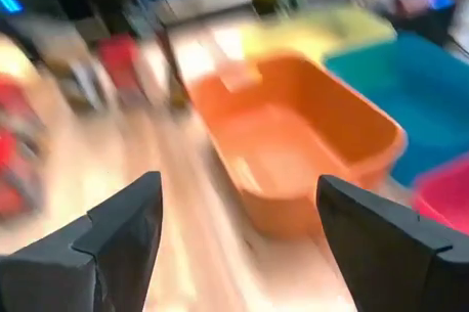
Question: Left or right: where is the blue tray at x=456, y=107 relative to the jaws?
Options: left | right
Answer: right

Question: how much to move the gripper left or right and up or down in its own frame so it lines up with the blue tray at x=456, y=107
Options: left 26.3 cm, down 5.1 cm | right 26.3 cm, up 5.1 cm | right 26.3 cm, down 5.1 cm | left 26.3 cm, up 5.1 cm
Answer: right 26.3 cm, down 5.1 cm

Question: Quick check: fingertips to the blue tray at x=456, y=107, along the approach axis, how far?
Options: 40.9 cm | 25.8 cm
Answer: 25.8 cm

